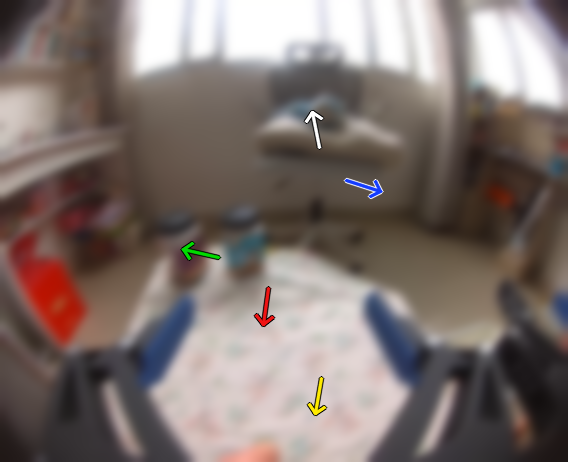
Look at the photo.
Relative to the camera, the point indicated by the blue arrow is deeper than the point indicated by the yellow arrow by 1187 mm.
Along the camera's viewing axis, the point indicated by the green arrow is 460 mm out.
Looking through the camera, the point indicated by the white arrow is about 694 mm away.
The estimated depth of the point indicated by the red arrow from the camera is 412 mm.
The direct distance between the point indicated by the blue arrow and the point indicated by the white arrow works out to 957 mm.
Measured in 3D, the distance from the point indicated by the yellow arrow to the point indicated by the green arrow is 418 mm.
